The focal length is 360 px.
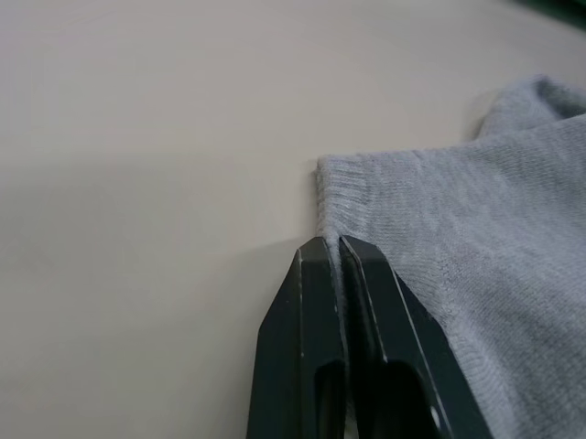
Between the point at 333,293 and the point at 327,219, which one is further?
the point at 327,219

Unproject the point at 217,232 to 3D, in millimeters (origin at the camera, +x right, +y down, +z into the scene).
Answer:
(-21, 4, 100)

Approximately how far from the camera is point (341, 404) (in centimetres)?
6.1

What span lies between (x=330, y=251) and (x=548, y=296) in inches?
2.12

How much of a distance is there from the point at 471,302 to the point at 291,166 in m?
0.06

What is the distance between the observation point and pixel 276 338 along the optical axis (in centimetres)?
6.3

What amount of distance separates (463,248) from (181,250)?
7.6cm

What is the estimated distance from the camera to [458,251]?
9.8 centimetres

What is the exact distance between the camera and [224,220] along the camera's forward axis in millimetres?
102

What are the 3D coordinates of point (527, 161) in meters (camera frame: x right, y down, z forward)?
(0.079, -0.019, 0.120)

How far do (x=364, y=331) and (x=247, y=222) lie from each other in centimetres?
5.1

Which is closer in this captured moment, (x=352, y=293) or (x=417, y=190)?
(x=352, y=293)

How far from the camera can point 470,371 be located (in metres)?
0.08

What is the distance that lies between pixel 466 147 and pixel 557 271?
4.8 centimetres

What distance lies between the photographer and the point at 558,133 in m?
0.13

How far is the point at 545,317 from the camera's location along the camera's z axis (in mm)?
84

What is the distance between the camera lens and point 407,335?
62 mm

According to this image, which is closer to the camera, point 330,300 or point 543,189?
point 330,300

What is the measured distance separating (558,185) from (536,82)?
5.8cm

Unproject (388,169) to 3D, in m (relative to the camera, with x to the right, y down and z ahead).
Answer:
(0.029, -0.015, 0.111)

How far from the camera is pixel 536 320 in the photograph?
0.275 ft
